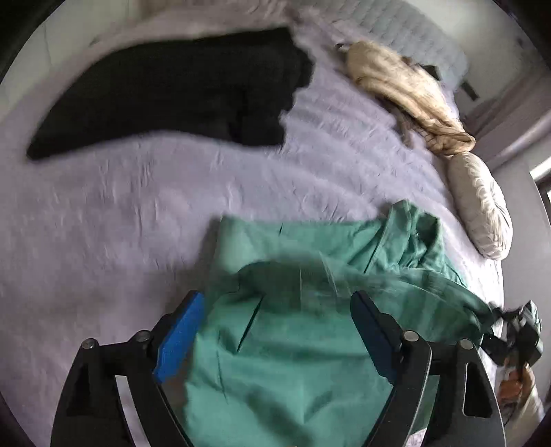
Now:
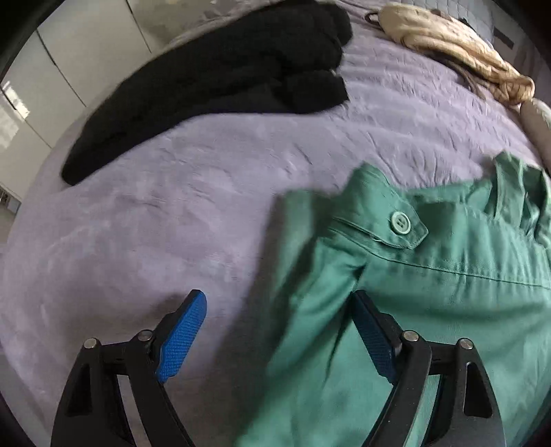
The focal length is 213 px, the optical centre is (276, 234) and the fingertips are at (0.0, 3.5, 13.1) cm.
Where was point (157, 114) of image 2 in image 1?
[129, 118]
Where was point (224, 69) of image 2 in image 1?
[194, 93]
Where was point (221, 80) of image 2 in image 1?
[190, 103]
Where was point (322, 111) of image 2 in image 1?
[262, 146]
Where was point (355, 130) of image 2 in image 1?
[282, 170]
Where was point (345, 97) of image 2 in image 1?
[282, 140]
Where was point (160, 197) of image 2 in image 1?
[132, 203]
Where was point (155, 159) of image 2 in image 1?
[128, 165]
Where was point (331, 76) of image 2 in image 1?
[277, 119]
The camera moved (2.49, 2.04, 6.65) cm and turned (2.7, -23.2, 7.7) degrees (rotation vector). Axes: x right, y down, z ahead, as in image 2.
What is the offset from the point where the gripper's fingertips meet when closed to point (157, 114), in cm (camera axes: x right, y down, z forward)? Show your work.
Same point in image 1: (129, 118)
Lens distortion: too large to triangulate
Estimated depth ≈ 16.6 cm
Right of the camera ≈ -12.1 cm
Down from the camera ≈ -12.2 cm
Offset = (right, down, depth) − fingertips = (-12.1, -12.2, 16.6) − (0.0, 3.5, 13.1) = (-12.1, -15.7, 3.5) cm
Between the fingers? no
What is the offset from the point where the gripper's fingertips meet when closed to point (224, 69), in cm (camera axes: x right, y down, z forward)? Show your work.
Same point in image 1: (194, 93)
Lens distortion: too large to triangulate
Estimated depth ≈ 15.8 cm
Right of the camera ≈ -5.1 cm
Down from the camera ≈ -16.3 cm
Offset = (right, down, depth) − fingertips = (-5.1, -16.3, 15.8) − (0.0, 3.5, 13.1) = (-5.1, -19.8, 2.7) cm
Between the fingers? no
